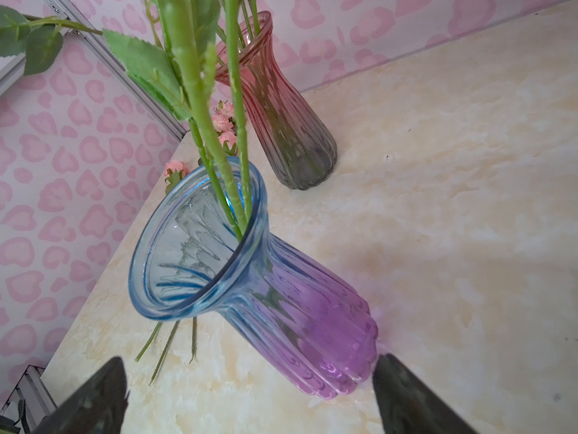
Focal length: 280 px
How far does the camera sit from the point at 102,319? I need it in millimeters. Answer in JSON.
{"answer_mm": 538}
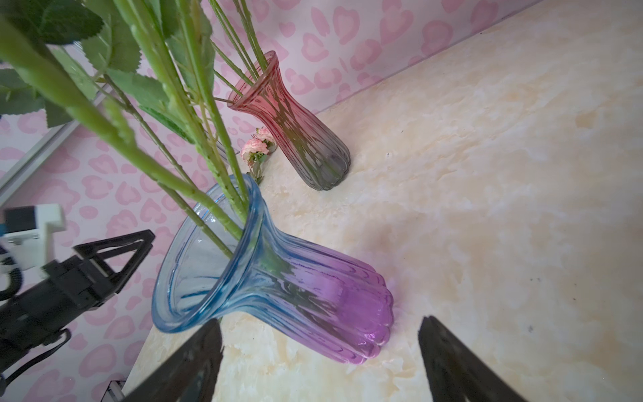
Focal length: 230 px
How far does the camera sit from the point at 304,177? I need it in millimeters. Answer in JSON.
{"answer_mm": 424}
